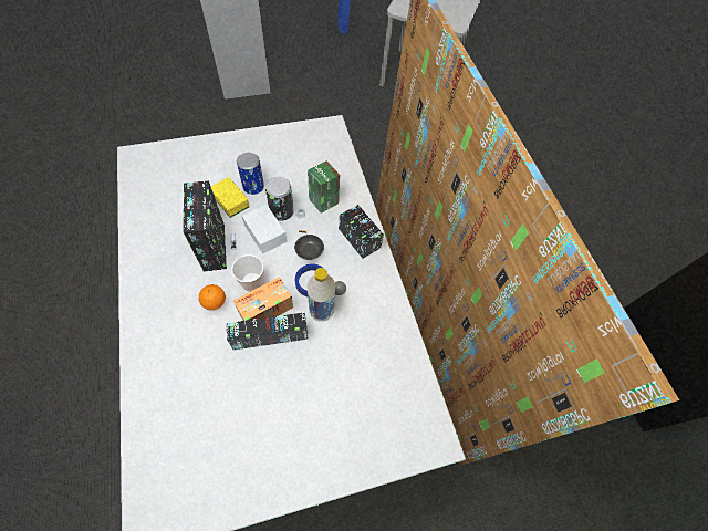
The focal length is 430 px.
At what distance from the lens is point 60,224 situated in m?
2.054

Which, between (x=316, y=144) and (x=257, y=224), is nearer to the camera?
(x=257, y=224)

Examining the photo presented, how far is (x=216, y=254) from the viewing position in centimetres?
113.0

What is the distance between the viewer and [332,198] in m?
1.289

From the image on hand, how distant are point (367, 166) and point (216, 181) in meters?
1.154

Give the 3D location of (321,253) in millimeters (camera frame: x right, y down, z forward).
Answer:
(-92, -33, 1218)

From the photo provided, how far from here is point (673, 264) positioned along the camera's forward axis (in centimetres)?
215.0

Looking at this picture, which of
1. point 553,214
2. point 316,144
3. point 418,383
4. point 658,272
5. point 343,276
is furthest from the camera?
point 658,272

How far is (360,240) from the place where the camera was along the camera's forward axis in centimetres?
118.9

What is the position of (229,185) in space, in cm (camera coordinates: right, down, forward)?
(-37.5, -24.1, 129.4)

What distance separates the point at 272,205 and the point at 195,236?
25.9 centimetres

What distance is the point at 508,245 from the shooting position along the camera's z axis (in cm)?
99.3

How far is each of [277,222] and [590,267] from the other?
79.7 cm

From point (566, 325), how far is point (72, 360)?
182.2cm

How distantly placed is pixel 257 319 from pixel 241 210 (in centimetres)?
39.9

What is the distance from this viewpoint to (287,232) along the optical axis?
1.272 meters

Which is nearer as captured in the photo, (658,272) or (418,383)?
(418,383)

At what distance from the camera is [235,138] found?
1.442m

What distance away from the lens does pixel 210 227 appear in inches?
40.89

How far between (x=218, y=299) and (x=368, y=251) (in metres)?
0.429

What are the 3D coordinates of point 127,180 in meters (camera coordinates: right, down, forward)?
(-0.700, -0.262, 1.330)

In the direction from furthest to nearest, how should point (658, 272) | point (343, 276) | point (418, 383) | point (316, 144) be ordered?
point (658, 272) → point (316, 144) → point (343, 276) → point (418, 383)
